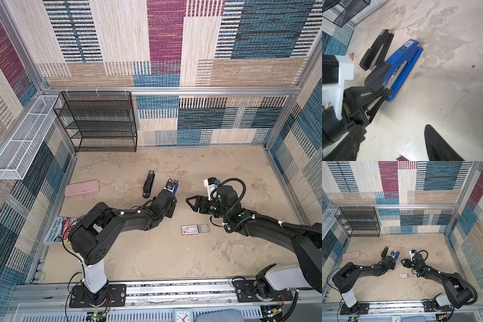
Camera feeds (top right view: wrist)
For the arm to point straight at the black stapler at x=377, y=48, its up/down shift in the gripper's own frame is 0.039 m up.
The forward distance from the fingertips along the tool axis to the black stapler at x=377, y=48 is 0.242 m.
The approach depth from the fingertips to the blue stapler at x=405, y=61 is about 0.146 m.
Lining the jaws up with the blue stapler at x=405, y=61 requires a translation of 0.030 m to the right and 0.028 m up.
